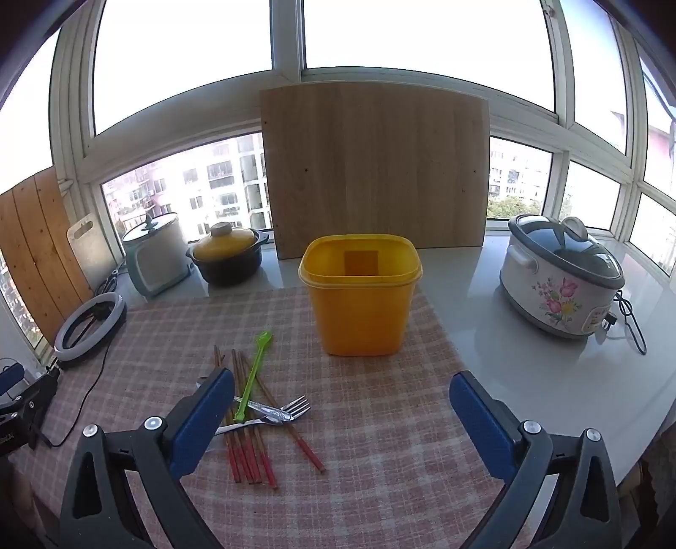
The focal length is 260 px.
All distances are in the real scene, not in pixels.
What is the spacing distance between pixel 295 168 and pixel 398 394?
0.48m

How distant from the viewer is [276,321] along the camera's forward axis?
434 millimetres

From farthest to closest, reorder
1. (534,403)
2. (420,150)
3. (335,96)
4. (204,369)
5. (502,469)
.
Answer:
(420,150) > (335,96) > (204,369) > (534,403) > (502,469)

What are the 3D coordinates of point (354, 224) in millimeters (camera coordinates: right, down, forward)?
(34, -158, 588)

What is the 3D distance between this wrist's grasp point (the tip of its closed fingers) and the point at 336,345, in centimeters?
22.7

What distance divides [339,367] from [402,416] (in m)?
0.11

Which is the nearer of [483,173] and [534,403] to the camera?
[534,403]

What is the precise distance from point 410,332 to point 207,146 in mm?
661

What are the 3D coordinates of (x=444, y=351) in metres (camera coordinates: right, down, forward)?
(0.156, 0.087, 0.359)

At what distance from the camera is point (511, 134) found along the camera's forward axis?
1.751 ft

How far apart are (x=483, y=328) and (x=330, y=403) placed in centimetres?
28.2

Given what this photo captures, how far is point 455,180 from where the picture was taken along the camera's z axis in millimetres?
547

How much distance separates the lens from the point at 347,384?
0.33 meters

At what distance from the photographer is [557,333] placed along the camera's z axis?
1.084 ft

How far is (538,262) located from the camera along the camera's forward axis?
1.062 ft

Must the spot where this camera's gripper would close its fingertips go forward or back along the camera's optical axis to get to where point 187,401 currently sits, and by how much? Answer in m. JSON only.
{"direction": "back", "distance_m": 0.053}

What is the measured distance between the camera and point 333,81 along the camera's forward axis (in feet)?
1.38

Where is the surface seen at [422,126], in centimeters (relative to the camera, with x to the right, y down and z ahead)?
(18.7, -37.8, 47.9)

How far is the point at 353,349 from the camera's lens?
352mm

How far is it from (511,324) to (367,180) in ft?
1.39

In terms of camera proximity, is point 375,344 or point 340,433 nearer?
point 340,433

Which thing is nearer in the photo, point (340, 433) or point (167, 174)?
point (340, 433)

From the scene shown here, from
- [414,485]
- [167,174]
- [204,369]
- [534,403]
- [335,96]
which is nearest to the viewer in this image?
[414,485]

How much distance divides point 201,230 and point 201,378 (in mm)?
513

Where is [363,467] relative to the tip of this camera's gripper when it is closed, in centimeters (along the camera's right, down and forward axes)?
(2.5, 15.2, 10.5)

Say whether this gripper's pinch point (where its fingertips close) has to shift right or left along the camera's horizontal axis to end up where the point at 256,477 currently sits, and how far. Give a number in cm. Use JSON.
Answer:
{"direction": "left", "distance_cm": 9.3}

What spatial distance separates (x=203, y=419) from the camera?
7.6cm
